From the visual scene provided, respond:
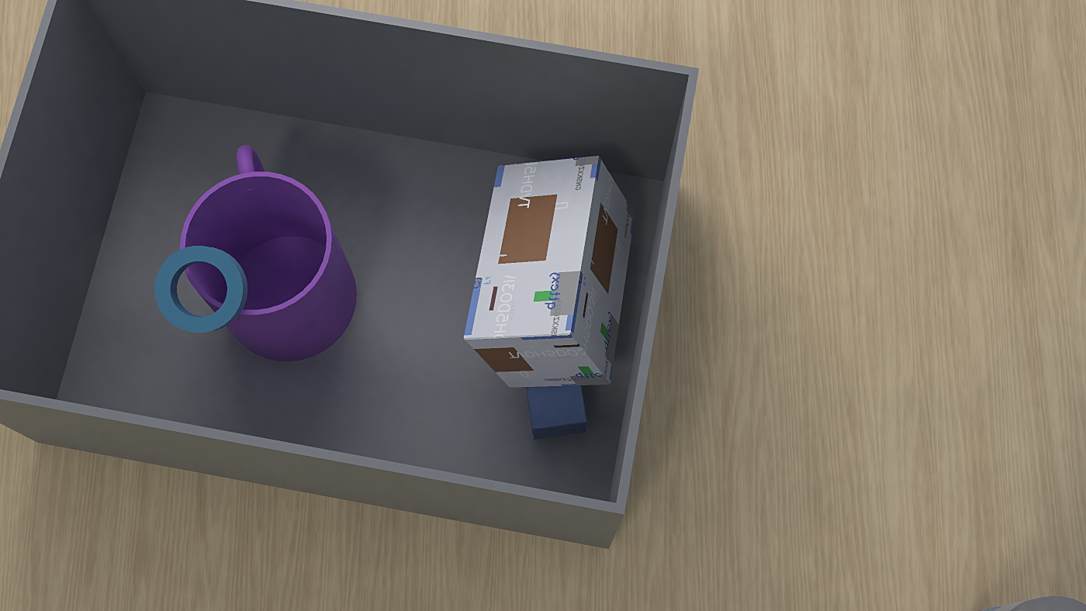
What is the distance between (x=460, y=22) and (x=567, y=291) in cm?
27.3

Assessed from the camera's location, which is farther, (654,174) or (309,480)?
(654,174)

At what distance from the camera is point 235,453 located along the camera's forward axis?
76.6 centimetres

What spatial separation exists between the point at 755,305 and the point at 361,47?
31.3 cm

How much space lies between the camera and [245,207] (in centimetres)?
86.1

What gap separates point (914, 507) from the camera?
0.883 meters

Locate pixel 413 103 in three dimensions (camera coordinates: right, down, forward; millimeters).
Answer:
(-85, -133, 894)

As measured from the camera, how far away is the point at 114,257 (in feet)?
3.039

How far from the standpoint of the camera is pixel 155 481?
887mm

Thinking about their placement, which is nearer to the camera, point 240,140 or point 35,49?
point 35,49

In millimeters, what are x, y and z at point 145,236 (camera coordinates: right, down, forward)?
(-271, -47, 931)

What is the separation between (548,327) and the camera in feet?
2.610

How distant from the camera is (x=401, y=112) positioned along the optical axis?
91.2 cm

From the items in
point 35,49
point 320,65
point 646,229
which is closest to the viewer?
point 35,49

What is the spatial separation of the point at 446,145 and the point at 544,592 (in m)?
0.313

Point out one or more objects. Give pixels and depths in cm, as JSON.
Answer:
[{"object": "mug", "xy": [273, 261], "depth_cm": 92.2}]

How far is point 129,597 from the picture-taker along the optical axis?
86.6cm

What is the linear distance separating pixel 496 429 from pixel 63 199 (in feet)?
1.018
